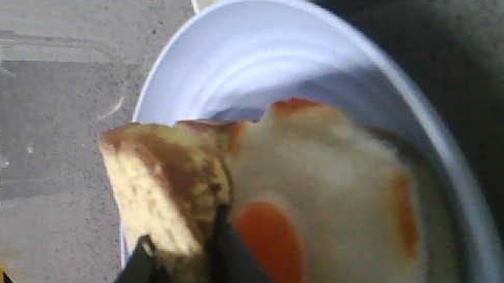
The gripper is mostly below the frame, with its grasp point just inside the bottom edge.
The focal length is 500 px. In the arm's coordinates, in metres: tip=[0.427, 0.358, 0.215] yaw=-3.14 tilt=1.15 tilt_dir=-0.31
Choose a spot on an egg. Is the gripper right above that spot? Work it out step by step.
Egg: at (327, 237)
Spot straight below the gripper: (395, 231)
Offset right in the image ≈ 0.015 m (measured parallel to the ground, though from here the point appears left of the landing spot)
Offset up in the image ≈ 0.007 m
Image right, in the arm's axes = (cos(yaw), sin(yaw)) = (cos(-3.14), sin(-3.14)) = (-1.000, -0.002)
Image up, in the arm's axes = (-sin(yaw), cos(yaw)) = (0.002, -1.000)
Move = offset right * image right + offset up * image up = 0.015 * (-1.000, -0.002) + 0.007 * (0.002, -1.000) = (-0.015, -0.007) m
New position = tip + move = (0.427, 0.358) + (-0.015, -0.007) = (0.412, 0.351) m
Distance to move = sqrt((-0.015)^2 + (-0.007)^2) = 0.017 m
Lined up (within 0.02 m)? 0.017 < 0.02, so yes
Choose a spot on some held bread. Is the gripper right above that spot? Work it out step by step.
Held bread: at (164, 191)
Spot straight below the gripper: (395, 231)
Offset right in the image ≈ 0.016 m (measured parallel to the ground, though from here the point appears left of the landing spot)
Offset up in the image ≈ 0.022 m
Image right, in the arm's axes = (cos(yaw), sin(yaw)) = (cos(-3.14), sin(-3.14)) = (-1.000, -0.002)
Image up, in the arm's axes = (-sin(yaw), cos(yaw)) = (0.002, -1.000)
Move = offset right * image right + offset up * image up = 0.016 * (-1.000, -0.002) + 0.022 * (0.002, -1.000) = (-0.016, -0.022) m
New position = tip + move = (0.427, 0.358) + (-0.016, -0.022) = (0.411, 0.336) m
Distance to move = sqrt((-0.016)^2 + (-0.022)^2) = 0.027 m
Lined up (within 0.02 m)? 0.027 >= 0.02, so no
